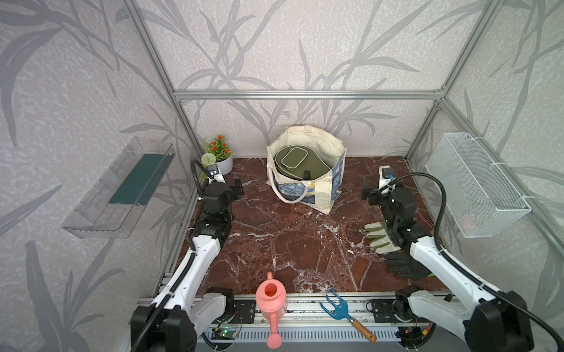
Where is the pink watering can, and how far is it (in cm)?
(271, 302), 66.9 cm
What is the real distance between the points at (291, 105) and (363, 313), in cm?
90.2
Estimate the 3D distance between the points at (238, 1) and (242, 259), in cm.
93.4
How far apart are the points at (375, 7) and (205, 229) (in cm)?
90.0
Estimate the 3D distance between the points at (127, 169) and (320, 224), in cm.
76.1
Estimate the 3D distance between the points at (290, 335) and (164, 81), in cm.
107.1
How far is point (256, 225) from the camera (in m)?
0.969
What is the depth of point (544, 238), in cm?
56.5
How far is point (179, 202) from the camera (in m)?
1.049
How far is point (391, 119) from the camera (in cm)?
109.2
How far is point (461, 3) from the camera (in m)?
0.735
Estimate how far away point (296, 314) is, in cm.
74.9
